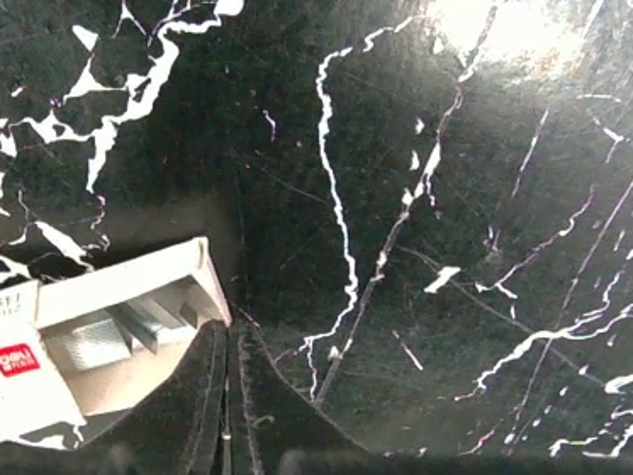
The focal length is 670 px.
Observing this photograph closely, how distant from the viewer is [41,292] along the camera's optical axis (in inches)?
5.49

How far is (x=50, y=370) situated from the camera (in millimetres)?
136

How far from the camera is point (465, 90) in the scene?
12.3cm

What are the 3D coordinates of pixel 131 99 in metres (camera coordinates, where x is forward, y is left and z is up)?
(0.123, 0.035, 0.026)

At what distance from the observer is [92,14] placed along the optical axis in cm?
11.3

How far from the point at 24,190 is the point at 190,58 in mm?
47

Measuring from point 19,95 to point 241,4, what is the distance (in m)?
0.046

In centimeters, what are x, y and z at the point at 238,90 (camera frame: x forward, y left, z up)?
(12.2, 1.5, 2.7)

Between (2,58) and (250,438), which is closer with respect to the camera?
(250,438)

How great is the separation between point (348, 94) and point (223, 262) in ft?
0.153

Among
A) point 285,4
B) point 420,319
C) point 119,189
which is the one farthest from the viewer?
point 420,319

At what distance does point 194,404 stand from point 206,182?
54mm

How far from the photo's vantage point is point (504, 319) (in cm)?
15.5

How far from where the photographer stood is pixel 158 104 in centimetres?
12.3

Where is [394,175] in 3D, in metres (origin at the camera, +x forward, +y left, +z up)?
(0.133, -0.015, 0.012)

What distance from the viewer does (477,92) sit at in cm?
12.3

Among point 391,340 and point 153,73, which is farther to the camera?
point 391,340

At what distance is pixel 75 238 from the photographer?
141 mm

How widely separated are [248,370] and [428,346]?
6.2 centimetres

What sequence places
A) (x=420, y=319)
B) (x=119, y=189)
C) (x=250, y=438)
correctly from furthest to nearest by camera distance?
(x=420, y=319)
(x=119, y=189)
(x=250, y=438)

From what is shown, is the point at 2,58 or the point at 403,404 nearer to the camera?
the point at 2,58

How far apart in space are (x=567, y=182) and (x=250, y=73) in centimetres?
6.4

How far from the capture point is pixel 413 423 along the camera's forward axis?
176 mm
